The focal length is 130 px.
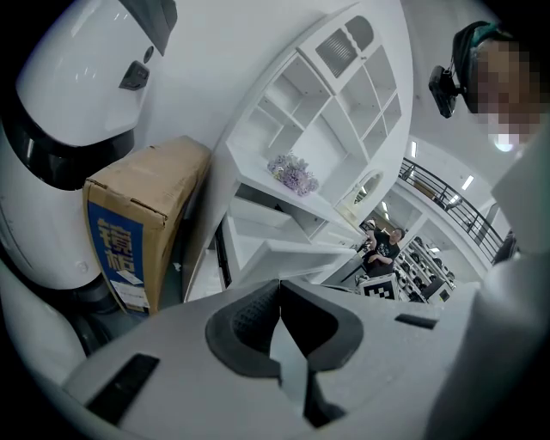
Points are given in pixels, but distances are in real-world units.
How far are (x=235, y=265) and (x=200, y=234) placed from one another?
9.76 inches

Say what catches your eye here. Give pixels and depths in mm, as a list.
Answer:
- drawer (284, 253): 158 mm

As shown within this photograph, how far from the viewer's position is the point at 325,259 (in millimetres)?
252

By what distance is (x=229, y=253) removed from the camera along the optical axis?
0.852 ft

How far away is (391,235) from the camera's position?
165.0 cm

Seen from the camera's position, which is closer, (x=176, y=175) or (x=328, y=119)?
(x=176, y=175)

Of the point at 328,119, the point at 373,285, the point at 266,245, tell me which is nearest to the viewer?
the point at 266,245

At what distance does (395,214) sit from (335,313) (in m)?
5.81

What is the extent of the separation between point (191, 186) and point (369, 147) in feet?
4.41

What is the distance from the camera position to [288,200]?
32.3 centimetres

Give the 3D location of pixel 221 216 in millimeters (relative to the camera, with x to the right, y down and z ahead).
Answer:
(-132, -6, 294)

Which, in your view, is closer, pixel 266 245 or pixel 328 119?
pixel 266 245

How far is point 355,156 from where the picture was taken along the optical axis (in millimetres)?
1026

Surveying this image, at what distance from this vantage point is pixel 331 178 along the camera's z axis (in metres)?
1.18

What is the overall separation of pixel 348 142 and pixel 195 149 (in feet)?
3.44

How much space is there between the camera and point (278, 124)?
70.0cm

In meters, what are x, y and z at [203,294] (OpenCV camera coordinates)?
(-0.313, 0.323, 0.464)

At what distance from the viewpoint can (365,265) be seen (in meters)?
1.66
